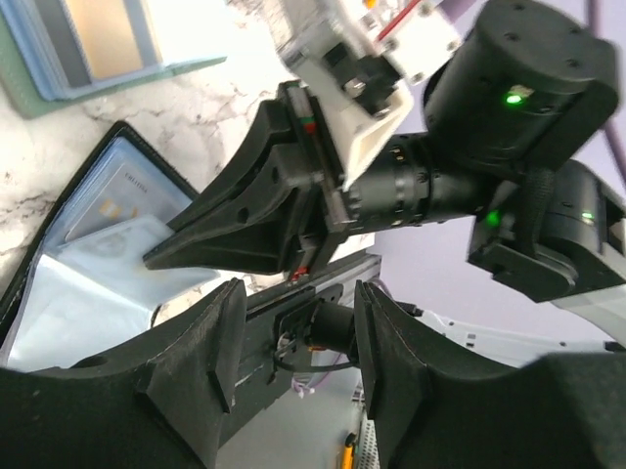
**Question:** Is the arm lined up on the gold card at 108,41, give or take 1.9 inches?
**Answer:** no

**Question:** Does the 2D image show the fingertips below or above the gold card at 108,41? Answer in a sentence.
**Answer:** The fingertips appear below the gold card at 108,41 in the 2D image.

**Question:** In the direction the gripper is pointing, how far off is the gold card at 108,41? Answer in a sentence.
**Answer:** In the pointing direction, the distance still to close between the jaws and the gold card at 108,41 is 12.4 centimeters.

